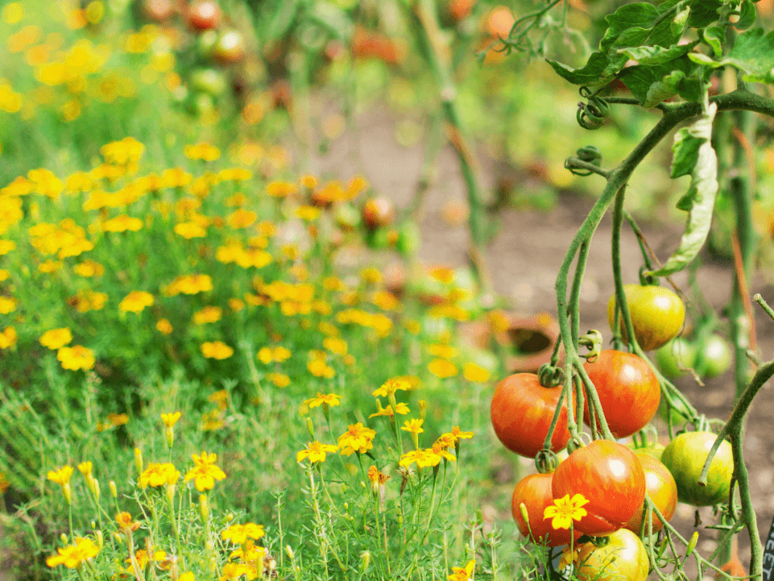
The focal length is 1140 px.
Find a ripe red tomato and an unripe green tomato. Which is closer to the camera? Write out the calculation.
Ripe red tomato: at (602, 485), depth: about 64.8 cm
Unripe green tomato: at (651, 314), depth: about 75.5 cm
Compare the depths: 64.8 < 75.5
Answer: ripe red tomato
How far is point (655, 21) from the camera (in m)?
0.693
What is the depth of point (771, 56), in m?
0.622
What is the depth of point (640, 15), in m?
0.697
